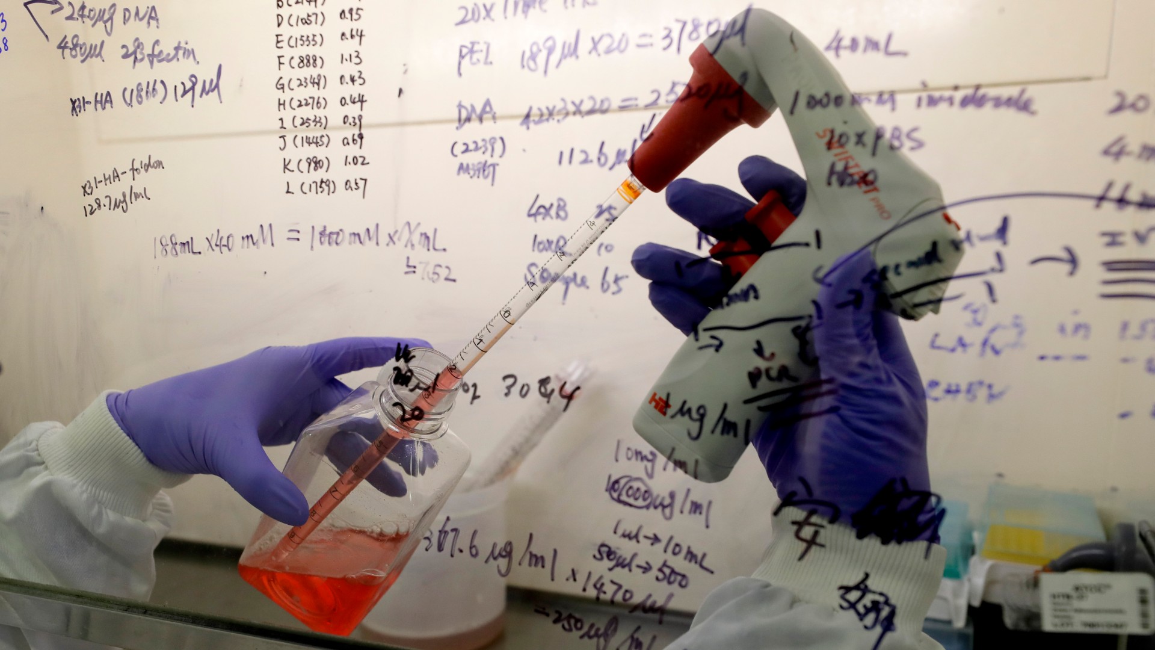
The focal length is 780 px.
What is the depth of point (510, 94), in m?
0.437
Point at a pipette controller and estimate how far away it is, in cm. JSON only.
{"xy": [783, 237], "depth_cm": 31.3}
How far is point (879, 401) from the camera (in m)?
0.306
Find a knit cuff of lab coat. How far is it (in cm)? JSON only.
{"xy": [853, 570], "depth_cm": 31.2}
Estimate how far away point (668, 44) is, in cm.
40.8
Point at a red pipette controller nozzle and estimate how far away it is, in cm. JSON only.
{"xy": [694, 123], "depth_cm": 33.7}
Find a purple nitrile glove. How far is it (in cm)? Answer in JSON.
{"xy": [850, 371], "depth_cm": 30.5}
